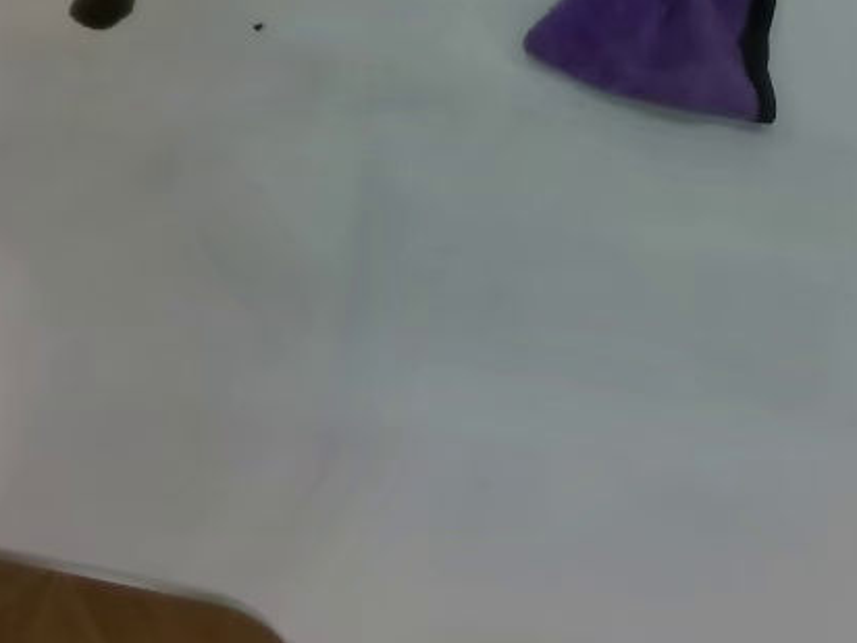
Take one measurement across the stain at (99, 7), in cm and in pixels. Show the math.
True size ≈ 2.8 cm
Opposite edges: (71, 7), (134, 7)
Size in the image = 134 - 71 = 63 px
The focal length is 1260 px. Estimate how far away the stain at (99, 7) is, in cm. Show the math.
Depth = focal length · true size / size in the image = 1260 · 2.8 / 63 = 56.0 cm
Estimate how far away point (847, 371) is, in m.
0.492
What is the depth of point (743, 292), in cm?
50.8
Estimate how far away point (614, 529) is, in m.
0.460
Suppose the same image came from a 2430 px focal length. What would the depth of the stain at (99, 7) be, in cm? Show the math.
Depth = focal length · true size / size in the image = 2430 · 2.8 / 63 = 108.0 cm
